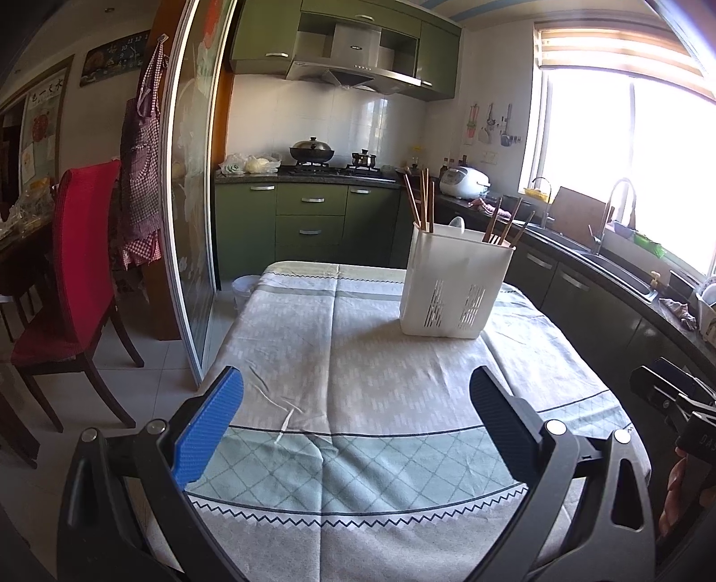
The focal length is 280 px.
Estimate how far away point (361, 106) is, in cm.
193.7
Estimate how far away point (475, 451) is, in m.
0.230
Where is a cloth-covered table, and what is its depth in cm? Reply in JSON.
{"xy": [339, 358], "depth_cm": 34.1}
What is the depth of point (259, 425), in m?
0.237
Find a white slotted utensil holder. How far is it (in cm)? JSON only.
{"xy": [454, 279], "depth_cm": 35.3}
